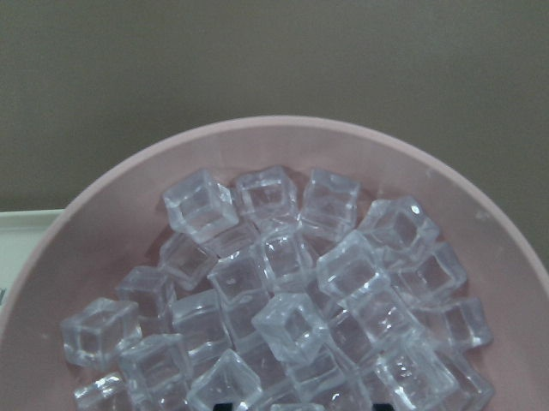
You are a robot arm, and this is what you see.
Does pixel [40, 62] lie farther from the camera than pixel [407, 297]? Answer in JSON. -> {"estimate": true}
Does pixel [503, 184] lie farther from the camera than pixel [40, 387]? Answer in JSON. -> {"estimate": true}
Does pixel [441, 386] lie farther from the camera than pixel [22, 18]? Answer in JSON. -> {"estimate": false}
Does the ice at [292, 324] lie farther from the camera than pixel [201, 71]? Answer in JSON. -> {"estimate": false}
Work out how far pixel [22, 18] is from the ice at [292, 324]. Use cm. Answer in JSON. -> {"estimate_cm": 24.4}
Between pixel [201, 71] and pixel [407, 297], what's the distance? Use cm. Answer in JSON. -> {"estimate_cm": 17.3}
